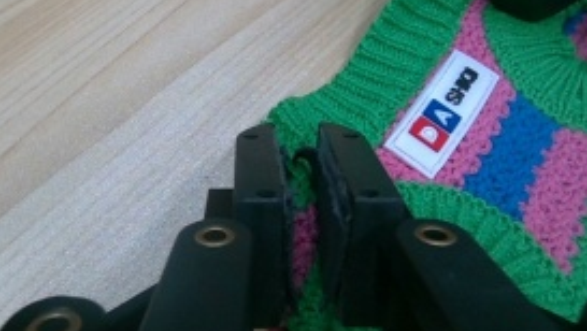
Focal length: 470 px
At what distance from the camera does the point at <3, 157> appear in centimetres?
Answer:
10.7 cm
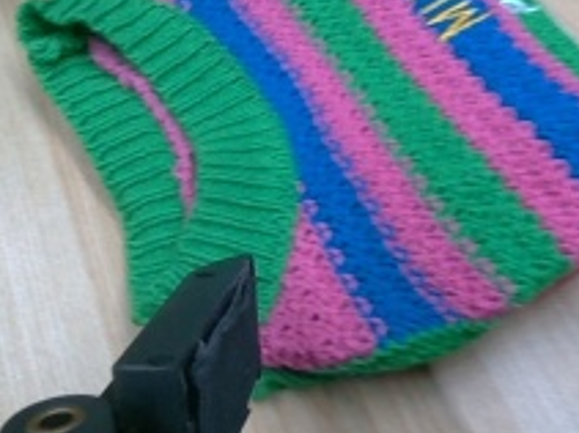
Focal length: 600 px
At what distance from the camera does the point at <377, 179> appear in centimetres?
Answer:
14.2 cm
